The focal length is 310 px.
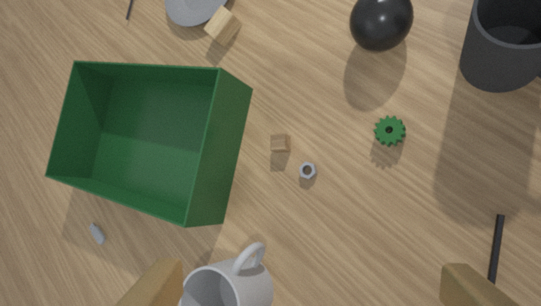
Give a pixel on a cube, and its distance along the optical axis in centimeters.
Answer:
[280, 143], 39.3 centimeters

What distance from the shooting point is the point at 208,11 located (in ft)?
1.612

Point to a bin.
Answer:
(152,138)

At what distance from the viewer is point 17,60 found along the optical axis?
2.495 ft

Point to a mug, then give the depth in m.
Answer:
(242, 281), 0.343 m

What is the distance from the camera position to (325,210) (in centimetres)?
37.7

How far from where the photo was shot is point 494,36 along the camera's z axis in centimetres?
32.1

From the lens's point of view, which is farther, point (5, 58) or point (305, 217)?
point (5, 58)

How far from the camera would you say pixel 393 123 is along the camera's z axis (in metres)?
0.337

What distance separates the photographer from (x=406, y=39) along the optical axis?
0.363 meters

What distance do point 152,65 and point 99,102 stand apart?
200 mm

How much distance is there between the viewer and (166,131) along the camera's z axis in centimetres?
50.6

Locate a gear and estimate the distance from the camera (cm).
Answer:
(389, 126), 34.1 cm

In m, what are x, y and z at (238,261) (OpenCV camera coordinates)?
(-0.035, 0.118, 0.340)

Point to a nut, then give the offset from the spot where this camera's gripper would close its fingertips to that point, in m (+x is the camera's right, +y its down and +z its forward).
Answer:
[303,167], offset (0.028, -0.026, 0.280)

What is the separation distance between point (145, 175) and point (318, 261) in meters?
0.311

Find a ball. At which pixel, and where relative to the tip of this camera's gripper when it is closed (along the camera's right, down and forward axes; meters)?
[381, 23], offset (0.099, -0.176, 0.208)

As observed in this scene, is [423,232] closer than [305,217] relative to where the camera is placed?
Yes

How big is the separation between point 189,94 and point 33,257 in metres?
0.472

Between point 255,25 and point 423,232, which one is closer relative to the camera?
point 423,232

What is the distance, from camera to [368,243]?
1.148 feet

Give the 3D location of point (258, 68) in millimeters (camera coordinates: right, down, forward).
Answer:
(-17, -121, 448)

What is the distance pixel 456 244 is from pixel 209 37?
43.6cm
